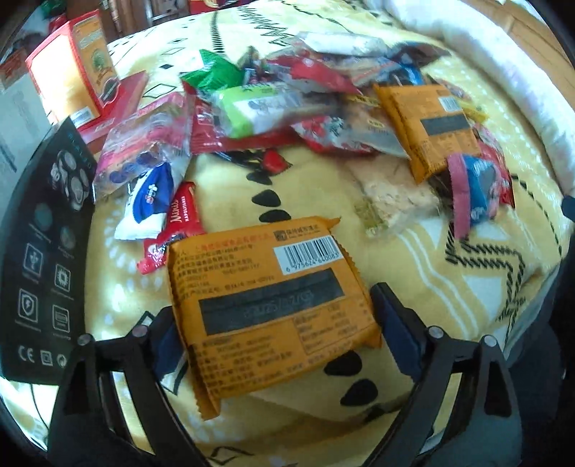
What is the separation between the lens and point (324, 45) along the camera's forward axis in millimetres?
157

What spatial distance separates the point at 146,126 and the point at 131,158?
0.023 m

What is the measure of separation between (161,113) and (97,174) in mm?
60

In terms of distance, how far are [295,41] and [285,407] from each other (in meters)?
0.291

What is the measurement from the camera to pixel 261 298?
3.35 inches

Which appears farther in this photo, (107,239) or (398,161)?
(398,161)

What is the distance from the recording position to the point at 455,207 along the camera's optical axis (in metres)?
0.128

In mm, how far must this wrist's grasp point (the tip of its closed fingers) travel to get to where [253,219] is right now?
44

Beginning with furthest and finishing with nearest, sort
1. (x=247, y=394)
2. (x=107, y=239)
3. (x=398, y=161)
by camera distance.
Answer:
(x=398, y=161), (x=107, y=239), (x=247, y=394)

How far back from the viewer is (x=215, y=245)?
3.67 inches

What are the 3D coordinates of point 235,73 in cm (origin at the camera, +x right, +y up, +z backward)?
(-4.1, 13.0, -15.0)

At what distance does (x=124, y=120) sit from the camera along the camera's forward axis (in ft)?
0.390

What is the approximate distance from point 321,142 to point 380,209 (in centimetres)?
6.2

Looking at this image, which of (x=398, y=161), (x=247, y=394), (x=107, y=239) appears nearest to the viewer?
(x=247, y=394)

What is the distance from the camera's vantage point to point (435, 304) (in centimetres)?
9.6

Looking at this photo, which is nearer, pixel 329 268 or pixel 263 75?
pixel 329 268

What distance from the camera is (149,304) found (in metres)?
0.099

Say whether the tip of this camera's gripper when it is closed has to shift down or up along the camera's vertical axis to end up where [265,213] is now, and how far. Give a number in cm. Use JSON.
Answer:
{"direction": "up", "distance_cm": 4.4}

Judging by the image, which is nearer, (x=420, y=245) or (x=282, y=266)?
(x=282, y=266)

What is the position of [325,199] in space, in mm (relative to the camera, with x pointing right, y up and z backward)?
(27, 19, -142)

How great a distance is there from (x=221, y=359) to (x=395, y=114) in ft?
0.577

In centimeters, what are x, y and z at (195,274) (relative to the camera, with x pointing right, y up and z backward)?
(-3.6, -1.9, -8.5)

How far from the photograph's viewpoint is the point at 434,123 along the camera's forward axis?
0.123 metres

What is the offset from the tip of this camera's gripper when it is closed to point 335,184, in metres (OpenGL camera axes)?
(0.036, 0.065, -0.017)

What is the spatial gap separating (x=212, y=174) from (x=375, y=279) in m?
0.128

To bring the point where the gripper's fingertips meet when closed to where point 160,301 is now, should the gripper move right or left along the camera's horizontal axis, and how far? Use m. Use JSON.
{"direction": "left", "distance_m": 0.066}

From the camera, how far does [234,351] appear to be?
72mm
